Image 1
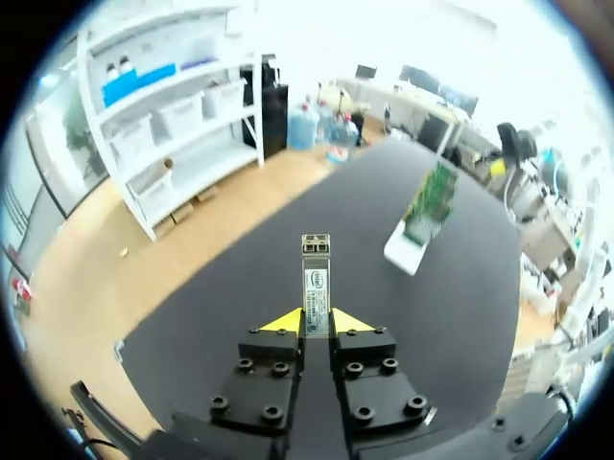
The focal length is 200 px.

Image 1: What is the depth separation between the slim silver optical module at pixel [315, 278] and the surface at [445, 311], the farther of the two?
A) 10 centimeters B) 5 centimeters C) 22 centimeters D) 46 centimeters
C
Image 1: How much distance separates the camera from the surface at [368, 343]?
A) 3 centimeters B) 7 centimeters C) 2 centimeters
B
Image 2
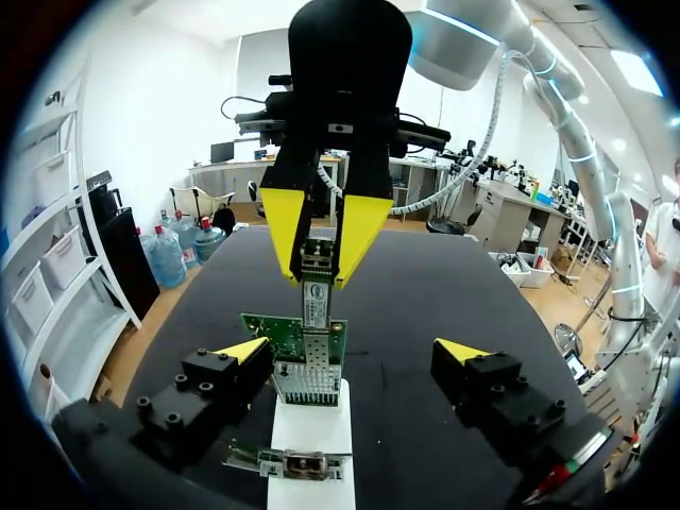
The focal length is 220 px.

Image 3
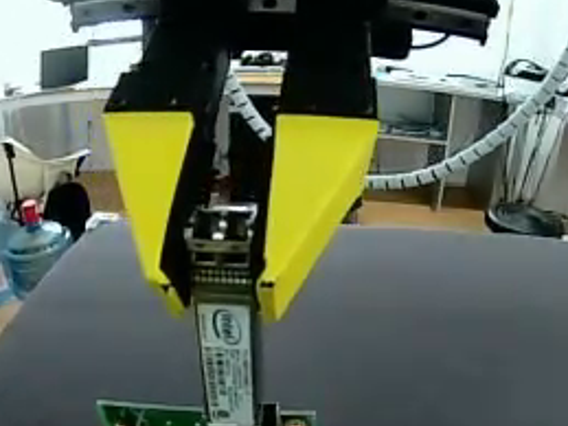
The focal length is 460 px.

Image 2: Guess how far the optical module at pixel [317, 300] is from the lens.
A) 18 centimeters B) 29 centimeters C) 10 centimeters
C
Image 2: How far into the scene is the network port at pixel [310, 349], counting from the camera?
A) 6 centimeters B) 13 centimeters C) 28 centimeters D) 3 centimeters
B
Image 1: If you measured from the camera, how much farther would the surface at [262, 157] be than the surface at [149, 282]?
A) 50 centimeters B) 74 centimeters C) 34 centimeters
B
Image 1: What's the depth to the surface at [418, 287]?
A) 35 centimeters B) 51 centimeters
A
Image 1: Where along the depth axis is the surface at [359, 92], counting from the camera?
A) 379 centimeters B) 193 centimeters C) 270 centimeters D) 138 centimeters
C
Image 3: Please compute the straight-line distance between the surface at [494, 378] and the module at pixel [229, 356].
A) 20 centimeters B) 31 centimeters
B
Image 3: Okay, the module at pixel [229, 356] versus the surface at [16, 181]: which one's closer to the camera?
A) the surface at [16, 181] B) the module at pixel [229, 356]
B
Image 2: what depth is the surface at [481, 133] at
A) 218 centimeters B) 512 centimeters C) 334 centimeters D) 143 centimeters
A
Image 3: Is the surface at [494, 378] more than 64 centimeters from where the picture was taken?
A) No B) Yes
A
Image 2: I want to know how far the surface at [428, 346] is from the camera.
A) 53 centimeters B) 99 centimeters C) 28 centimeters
C
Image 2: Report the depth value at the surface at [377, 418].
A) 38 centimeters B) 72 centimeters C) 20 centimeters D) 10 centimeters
C
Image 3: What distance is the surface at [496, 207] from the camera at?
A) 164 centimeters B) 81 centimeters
A
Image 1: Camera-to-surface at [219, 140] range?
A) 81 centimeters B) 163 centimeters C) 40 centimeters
B
